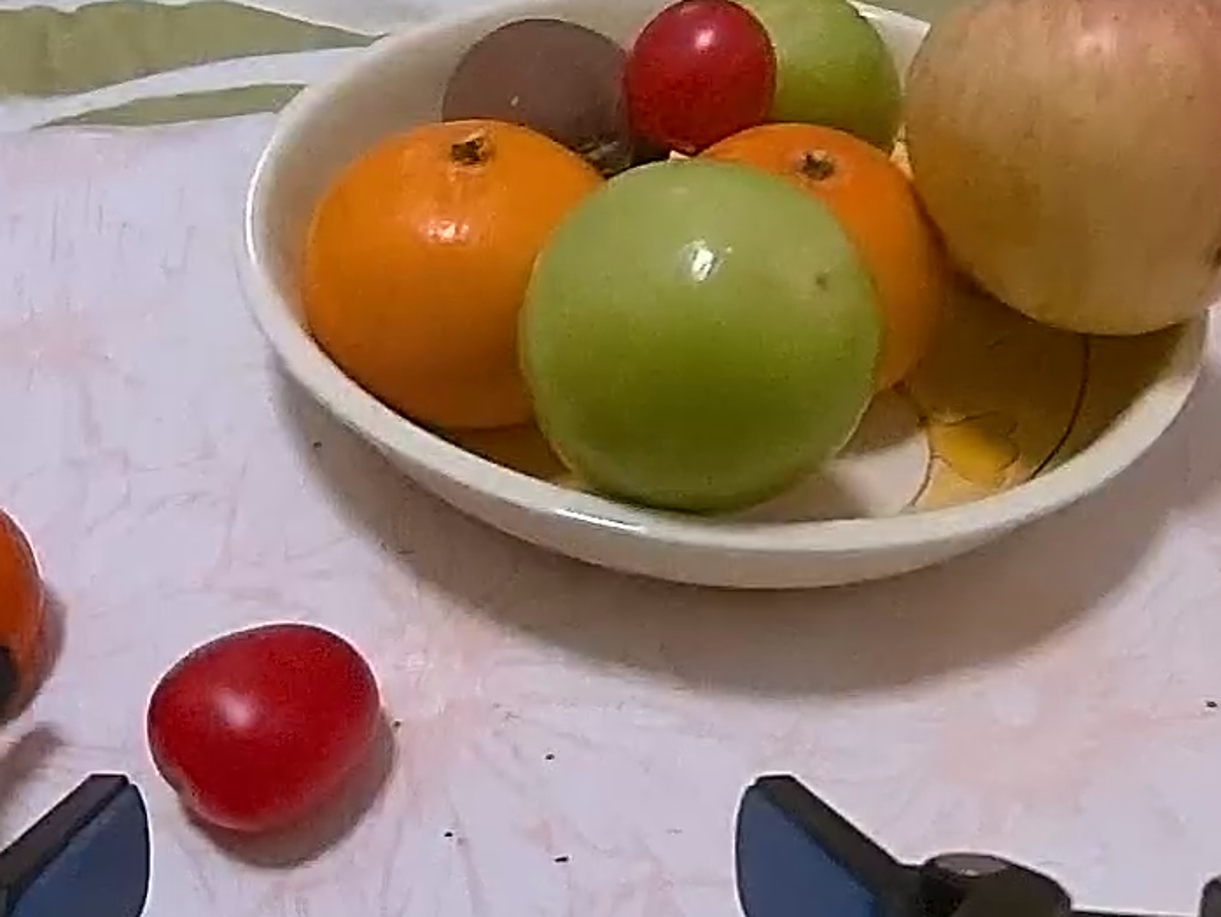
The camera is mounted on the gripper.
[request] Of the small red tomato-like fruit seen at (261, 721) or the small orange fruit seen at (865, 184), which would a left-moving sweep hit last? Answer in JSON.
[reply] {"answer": "the small red tomato-like fruit"}
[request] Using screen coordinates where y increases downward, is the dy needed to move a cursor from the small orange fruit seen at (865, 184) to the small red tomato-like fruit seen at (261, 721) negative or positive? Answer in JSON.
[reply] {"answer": "positive"}
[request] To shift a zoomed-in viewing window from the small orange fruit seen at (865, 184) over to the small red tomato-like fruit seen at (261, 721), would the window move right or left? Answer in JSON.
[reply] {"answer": "left"}
